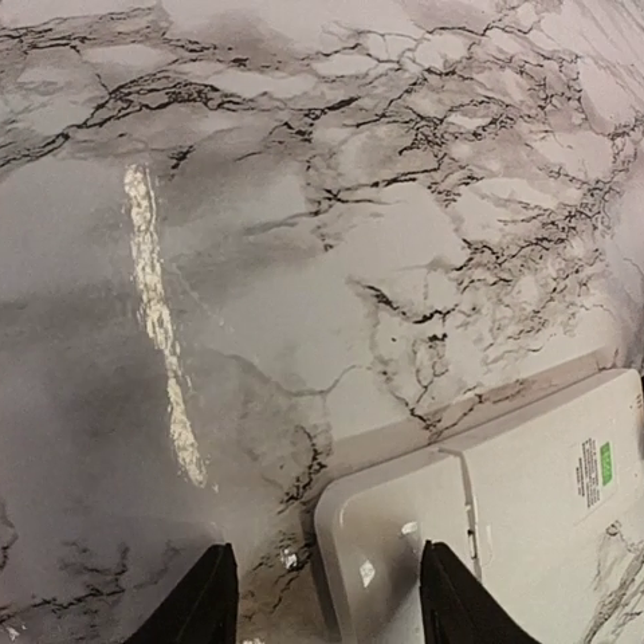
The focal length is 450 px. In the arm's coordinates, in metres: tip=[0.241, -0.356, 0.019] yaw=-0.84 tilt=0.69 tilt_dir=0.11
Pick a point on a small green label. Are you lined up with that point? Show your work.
Small green label: at (605, 448)
Where the gripper would land if lowered straight down: (328, 566)
Error right in the picture ≈ 0.104 m
Error up in the picture ≈ 0.016 m
Picture right, in the arm's axes = (cos(yaw), sin(yaw)) = (cos(-0.84), sin(-0.84)) = (0.667, -0.745)
Picture up, in the arm's axes = (-sin(yaw), cos(yaw)) = (0.745, 0.667)
Move = error right · picture right + error up · picture up = 0.104 · (0.667, -0.745) + 0.016 · (0.745, 0.667) = (0.081, -0.067) m
Goal = tip + move = (0.241, -0.356) + (0.081, -0.067) = (0.322, -0.423) m
Length of the move = √(0.081² + (-0.067)²) = 0.105 m
Lined up (within 0.02 m)? 0.105 ≥ 0.02, so no
